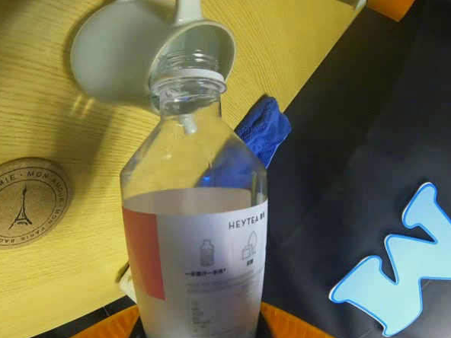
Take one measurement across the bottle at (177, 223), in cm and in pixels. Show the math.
Real size ≈ 5.5 cm
Endpoints: (124, 226), (266, 219)
Size in pixels = sqrt((266 - 124)^2 + (226 - 219)^2) = 142 px
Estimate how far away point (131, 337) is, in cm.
9.7
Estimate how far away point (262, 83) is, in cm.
33.4
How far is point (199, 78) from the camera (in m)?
0.087
